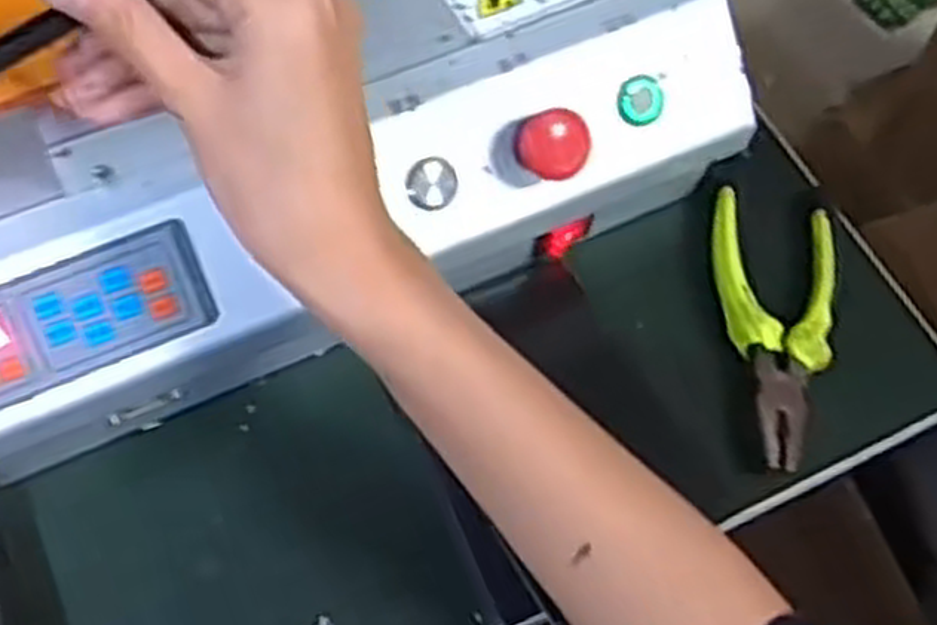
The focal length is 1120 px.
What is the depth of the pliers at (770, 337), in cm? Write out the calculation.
Edge pixels: (725, 185), (794, 472)
True span across the line of sight ≈ 13.8 cm
Span in pixels = sqrt((794 - 725)^2 + (472 - 185)^2) = 295 px
Depth = focal length * true span / span in pixels = 1120 * 13.8 / 295 = 52.4 cm
